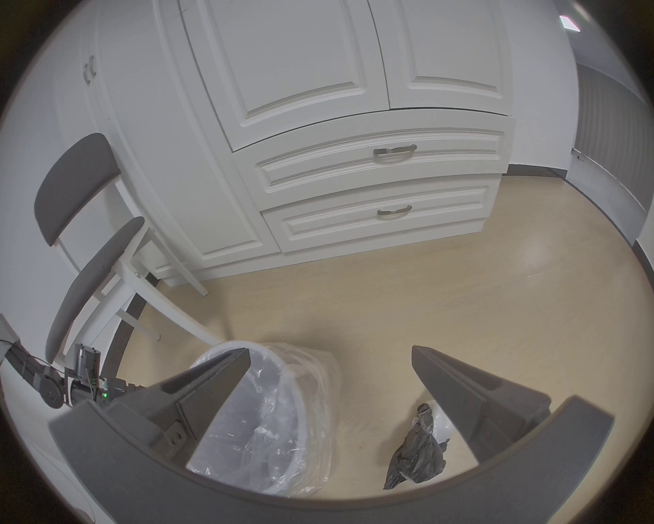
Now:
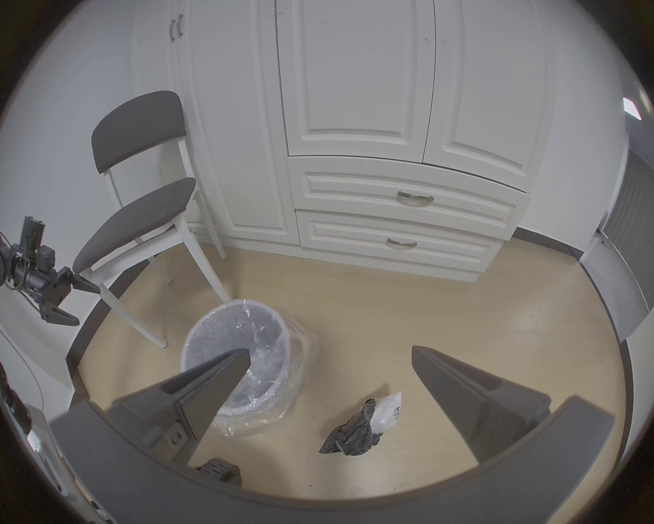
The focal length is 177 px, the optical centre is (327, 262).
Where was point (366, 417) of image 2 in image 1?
[426, 430]
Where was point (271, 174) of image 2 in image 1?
[221, 181]
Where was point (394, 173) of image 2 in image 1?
[362, 129]
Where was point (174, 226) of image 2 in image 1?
[121, 278]
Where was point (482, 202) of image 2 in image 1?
[468, 137]
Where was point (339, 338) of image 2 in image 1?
[361, 344]
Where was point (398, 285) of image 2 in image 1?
[404, 259]
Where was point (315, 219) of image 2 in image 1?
[287, 216]
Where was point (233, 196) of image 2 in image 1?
[190, 222]
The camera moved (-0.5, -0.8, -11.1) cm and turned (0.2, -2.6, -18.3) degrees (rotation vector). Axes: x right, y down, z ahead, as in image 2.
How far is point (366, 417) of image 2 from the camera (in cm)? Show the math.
Same point in image 1: (426, 430)
Lens distortion: too large to triangulate
Depth ~ 31.8 cm
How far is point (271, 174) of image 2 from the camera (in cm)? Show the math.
Same point in image 1: (221, 181)
Lens distortion: too large to triangulate
Depth ~ 55.5 cm
